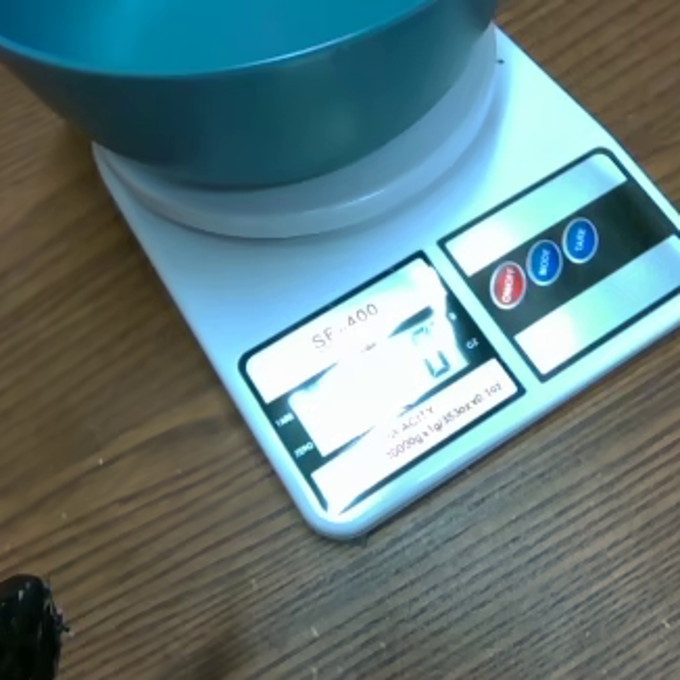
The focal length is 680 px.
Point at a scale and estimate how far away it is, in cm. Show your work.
Pixel: (420, 290)
Endpoints: (206, 354), (591, 119)
Size in the image = √((591 - 206)² + (354 - 119)²) = 451 px
True size ≈ 14.9 cm
Distance from the camera = focal length · true size / size in the image = 680 · 14.9 / 451 = 22.5 cm
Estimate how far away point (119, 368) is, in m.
0.228
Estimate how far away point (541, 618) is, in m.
0.189
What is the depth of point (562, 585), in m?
0.193
